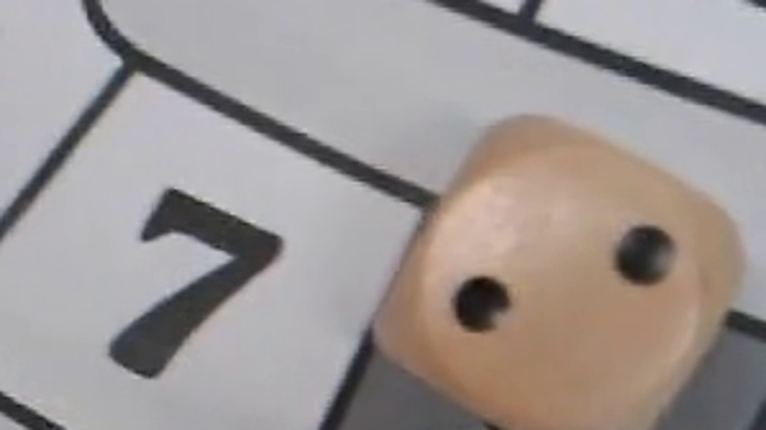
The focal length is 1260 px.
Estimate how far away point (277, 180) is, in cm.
15.6
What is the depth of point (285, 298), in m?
0.155
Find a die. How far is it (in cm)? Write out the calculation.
Position in the image: (559, 282)
Edges: (435, 204), (693, 376)
Span in pixels = √((693 − 435)² + (376 − 204)²) = 310 px
True span ≈ 3.0 cm
Distance = focal length × true span / span in pixels = 1260 × 3.0 / 310 = 12.2 cm
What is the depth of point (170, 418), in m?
0.158
